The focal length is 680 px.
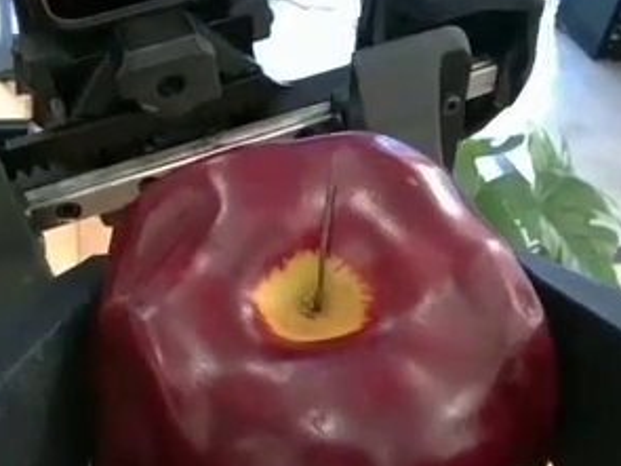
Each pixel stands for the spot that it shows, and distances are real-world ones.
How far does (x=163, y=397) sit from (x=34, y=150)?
9.3cm

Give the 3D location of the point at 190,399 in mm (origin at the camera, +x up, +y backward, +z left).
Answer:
(-19, -78, 14)

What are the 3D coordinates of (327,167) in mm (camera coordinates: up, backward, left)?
(9, -94, -2)

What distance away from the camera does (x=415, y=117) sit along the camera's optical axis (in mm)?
151

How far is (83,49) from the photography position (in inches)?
5.88

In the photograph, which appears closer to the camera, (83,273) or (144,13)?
(83,273)

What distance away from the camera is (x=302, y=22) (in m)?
3.17

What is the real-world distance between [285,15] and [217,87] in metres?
3.20

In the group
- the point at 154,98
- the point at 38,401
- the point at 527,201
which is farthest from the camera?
the point at 527,201

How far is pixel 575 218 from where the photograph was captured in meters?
0.40

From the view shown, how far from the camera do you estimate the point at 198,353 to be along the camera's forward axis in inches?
3.16

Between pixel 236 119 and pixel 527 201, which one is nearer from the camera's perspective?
pixel 236 119

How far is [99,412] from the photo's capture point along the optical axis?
89mm

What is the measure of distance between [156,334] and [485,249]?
0.04 metres

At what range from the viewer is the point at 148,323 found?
0.270 feet

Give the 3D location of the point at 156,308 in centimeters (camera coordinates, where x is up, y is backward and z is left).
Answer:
(-0.9, -8.3, 1.9)

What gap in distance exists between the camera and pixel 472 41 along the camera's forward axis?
0.18 metres

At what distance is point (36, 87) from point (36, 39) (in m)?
0.01

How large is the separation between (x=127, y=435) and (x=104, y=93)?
0.09 metres

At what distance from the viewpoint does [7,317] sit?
8.2 centimetres

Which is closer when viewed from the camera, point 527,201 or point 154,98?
point 154,98

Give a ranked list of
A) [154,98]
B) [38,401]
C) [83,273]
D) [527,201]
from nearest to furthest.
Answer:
1. [38,401]
2. [83,273]
3. [154,98]
4. [527,201]

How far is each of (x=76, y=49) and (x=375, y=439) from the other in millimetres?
113
